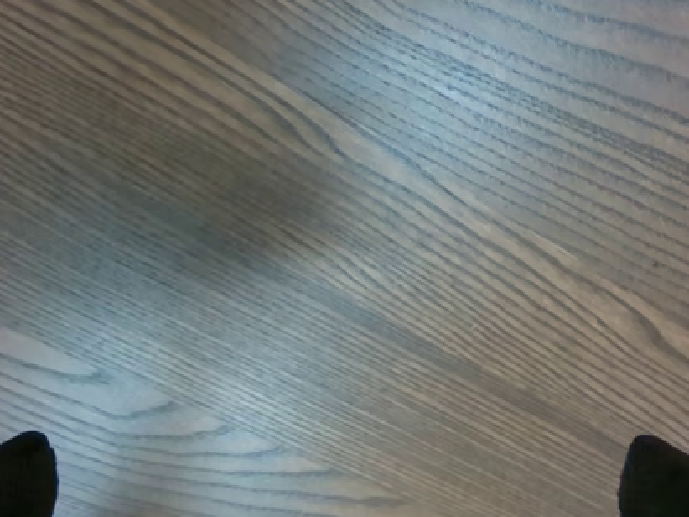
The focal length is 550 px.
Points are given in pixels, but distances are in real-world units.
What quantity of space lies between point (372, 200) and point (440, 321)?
0.072 m

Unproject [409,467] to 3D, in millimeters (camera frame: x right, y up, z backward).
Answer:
(37, -117, -302)

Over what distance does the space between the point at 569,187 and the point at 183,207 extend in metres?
0.178

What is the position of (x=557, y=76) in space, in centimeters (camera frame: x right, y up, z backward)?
(9.3, 7.9, -24.1)

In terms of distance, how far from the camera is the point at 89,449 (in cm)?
27.7

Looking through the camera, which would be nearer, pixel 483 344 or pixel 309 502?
pixel 483 344

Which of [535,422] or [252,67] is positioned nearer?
[252,67]

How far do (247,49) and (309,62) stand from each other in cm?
2.6

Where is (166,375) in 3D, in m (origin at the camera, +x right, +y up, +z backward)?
(-0.089, -0.058, -0.268)

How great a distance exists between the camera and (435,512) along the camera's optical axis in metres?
0.315

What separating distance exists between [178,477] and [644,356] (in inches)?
10.23

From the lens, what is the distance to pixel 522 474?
0.313 metres

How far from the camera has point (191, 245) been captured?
248 millimetres

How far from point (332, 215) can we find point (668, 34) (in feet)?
0.543

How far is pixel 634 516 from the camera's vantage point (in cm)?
9.0

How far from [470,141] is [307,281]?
0.321 feet

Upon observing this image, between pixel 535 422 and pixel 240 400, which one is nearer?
pixel 240 400

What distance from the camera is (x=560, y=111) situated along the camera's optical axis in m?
0.246

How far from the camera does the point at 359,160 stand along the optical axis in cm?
24.3

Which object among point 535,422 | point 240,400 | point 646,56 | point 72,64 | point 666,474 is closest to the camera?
point 666,474

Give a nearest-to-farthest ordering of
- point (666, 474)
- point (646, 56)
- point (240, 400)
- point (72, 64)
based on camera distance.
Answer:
point (666, 474) < point (72, 64) < point (646, 56) < point (240, 400)

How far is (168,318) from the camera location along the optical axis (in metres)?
0.258

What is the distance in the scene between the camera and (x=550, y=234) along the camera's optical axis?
0.265 meters
